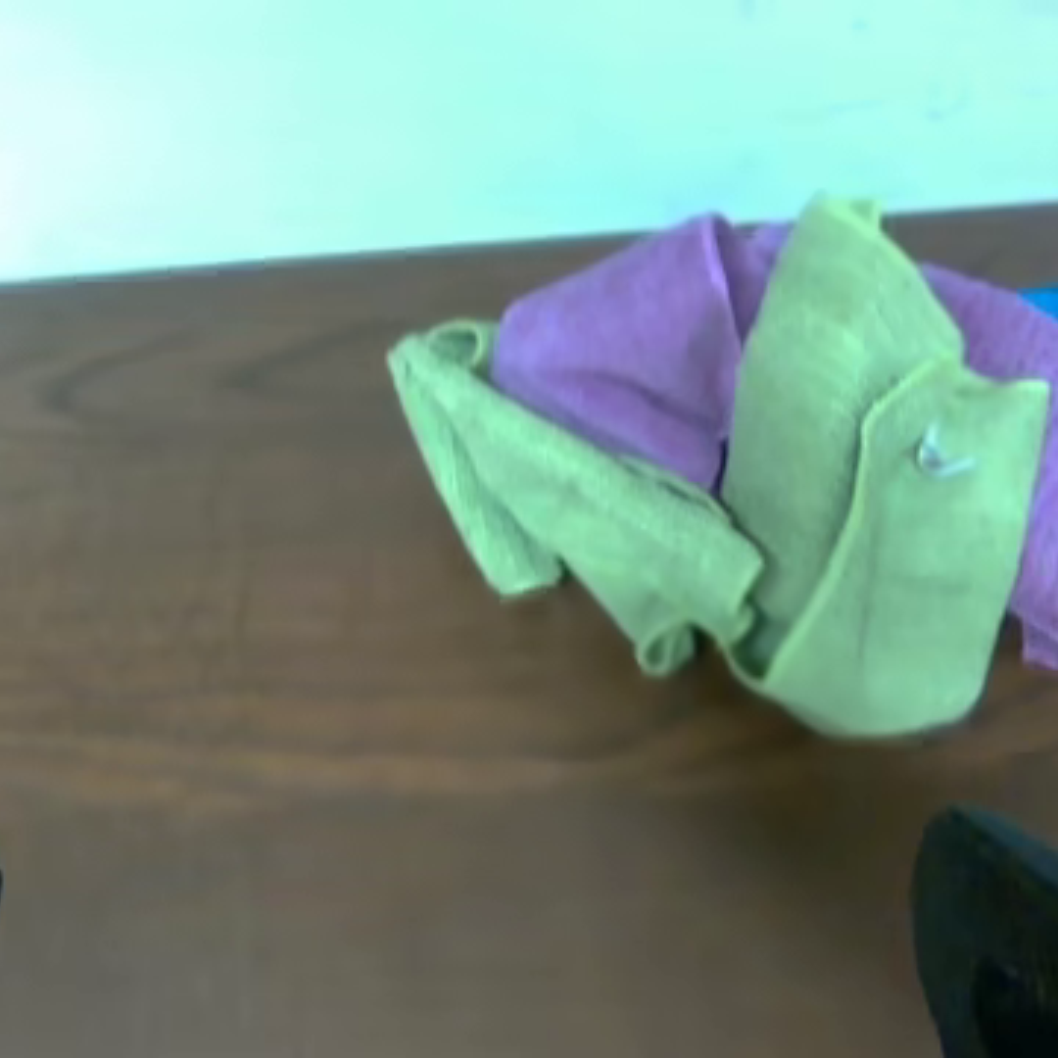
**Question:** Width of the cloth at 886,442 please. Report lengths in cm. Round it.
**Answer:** about 11 cm

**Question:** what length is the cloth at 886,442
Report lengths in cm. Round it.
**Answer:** about 17 cm

